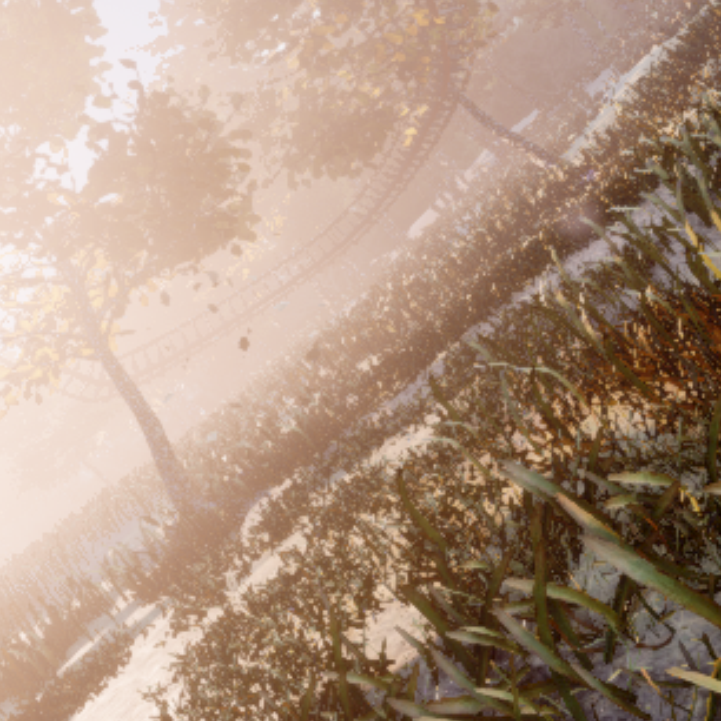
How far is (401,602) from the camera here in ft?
22.4

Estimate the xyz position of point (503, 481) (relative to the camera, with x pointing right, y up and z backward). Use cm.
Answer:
(134, -106, -719)

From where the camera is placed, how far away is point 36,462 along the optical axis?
50.8 metres

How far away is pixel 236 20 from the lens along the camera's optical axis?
3332 centimetres

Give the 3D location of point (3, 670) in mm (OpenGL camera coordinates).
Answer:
(-6988, -5892, -16568)

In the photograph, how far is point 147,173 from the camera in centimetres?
1868

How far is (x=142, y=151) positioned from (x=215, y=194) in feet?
7.96

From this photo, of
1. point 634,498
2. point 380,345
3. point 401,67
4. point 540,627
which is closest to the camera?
point 540,627

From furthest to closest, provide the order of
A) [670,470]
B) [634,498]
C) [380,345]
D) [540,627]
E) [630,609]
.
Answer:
[380,345] → [670,470] → [634,498] → [630,609] → [540,627]

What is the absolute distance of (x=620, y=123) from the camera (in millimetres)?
26201

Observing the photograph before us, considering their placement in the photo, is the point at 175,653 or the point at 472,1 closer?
the point at 175,653

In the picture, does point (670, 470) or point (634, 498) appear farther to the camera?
point (670, 470)

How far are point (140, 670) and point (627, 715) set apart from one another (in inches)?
394

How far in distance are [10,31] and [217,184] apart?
295 inches

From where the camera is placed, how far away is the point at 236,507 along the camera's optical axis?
58.5ft

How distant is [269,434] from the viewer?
20.2 metres

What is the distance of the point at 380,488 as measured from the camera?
9913 mm

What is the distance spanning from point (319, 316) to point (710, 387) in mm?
61079

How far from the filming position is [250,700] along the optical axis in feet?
24.7

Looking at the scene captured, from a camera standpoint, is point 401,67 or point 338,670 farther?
point 401,67

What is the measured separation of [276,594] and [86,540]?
24.3 m

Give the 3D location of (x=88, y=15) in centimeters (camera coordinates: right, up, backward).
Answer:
(-757, 968, -2010)

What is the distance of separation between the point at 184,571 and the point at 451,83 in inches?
1068
